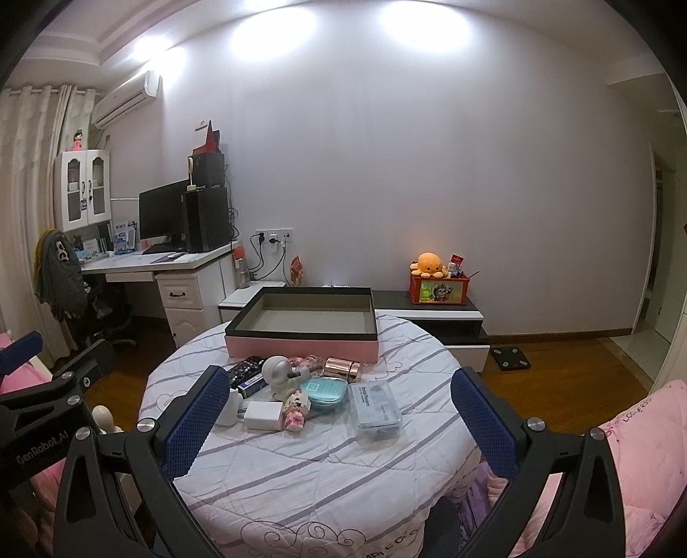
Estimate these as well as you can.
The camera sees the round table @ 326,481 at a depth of 9.3 inches.
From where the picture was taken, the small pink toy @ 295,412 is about 12.3 inches away.
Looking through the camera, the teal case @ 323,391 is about 13.9 inches away.
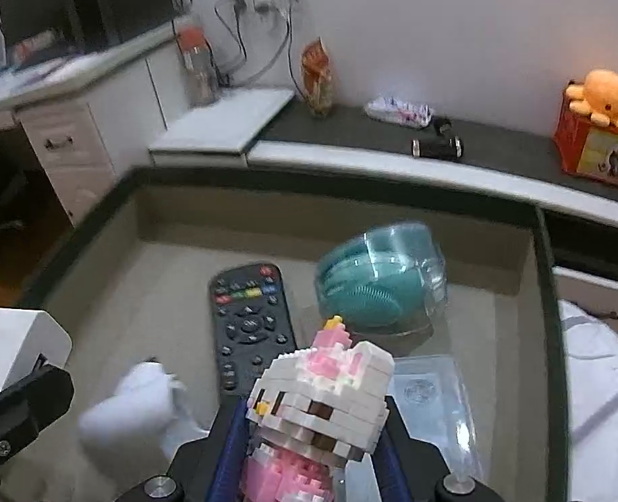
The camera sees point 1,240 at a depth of 64.0 inches.
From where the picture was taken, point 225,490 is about 3.0 inches away.
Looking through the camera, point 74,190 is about 41.8 inches away.
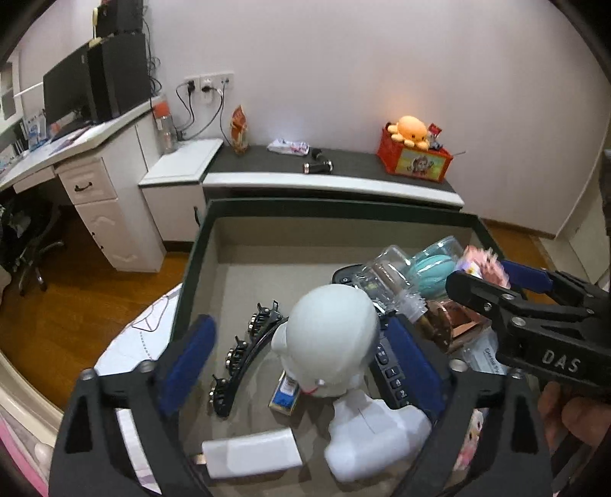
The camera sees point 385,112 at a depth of 37.9 inches.
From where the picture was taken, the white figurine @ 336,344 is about 3.5 inches away.
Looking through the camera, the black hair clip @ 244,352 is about 5.8 inches away.
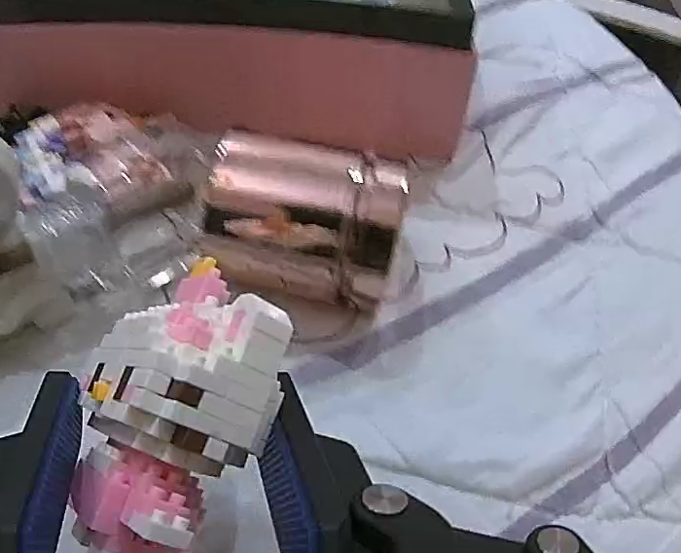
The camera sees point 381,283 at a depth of 6.3 inches.
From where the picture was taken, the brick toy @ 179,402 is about 3.7 inches away.
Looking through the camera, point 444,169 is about 8.6 inches away.
